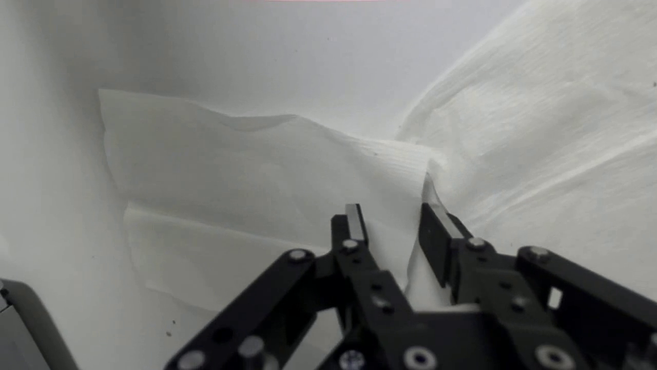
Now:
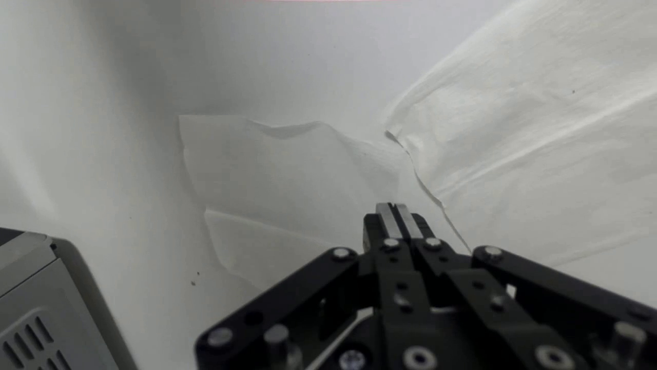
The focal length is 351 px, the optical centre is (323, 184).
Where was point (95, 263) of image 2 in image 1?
[55, 310]
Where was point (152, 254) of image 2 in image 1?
[119, 299]
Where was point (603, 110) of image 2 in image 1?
out of view
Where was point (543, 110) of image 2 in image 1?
[611, 110]
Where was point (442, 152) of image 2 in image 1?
[473, 170]
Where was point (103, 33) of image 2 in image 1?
[50, 35]
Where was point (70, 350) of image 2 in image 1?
out of view
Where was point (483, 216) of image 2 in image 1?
hidden
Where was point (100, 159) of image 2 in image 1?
[54, 187]
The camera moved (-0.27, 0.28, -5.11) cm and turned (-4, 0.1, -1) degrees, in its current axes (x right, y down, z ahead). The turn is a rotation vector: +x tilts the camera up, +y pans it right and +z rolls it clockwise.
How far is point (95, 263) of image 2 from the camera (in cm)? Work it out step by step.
Same point in image 1: (55, 310)
Lens distortion: small
Corrected for the turn = (55, 310) rotated by (4, -0.1, 1) degrees = (58, 279)
Parallax in x = 58 - 95 = -37 px
Pixels from centre = 58 - 323 = -265 px
Depth = (focal length * move right - pixels from centre * move ahead) / parallax = (351 * (-0.27) - (-265) * (-5.11)) / (-37) = (-94.77 - 1354.15) / (-37) = -1448.92 / (-37) = 39.2 cm
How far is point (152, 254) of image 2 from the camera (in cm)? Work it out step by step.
Same point in image 1: (119, 299)
Lens distortion: small
Corrected for the turn = (119, 299) rotated by (4, -0.1, 1) degrees = (120, 269)
Parallax in x = 120 - 152 = -32 px
Pixels from centre = 120 - 323 = -203 px
Depth = (focal length * move right - pixels from centre * move ahead) / parallax = (351 * (-0.27) - (-203) * (-5.11)) / (-32) = (-94.77 - 1037.33) / (-32) = -1132.1 / (-32) = 35.4 cm
